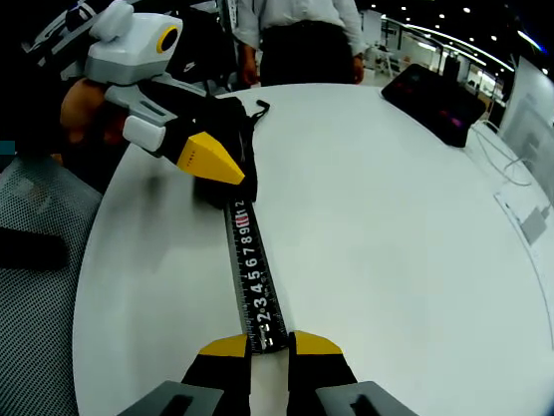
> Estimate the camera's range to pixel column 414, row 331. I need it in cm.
Roughly 11.4 centimetres.
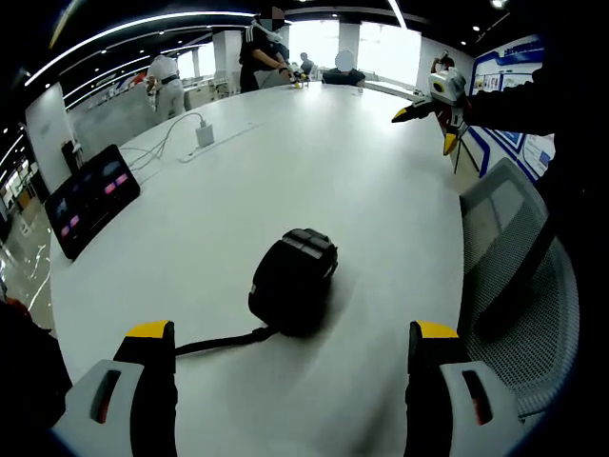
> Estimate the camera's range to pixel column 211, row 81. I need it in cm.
Roughly 368.2 centimetres.
